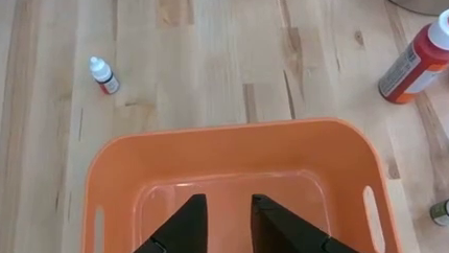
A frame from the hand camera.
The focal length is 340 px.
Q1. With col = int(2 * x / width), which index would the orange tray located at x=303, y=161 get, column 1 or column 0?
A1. Column 1

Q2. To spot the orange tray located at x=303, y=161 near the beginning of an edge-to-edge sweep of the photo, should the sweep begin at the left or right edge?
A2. Right

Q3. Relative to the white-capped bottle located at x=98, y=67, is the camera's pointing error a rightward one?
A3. Yes

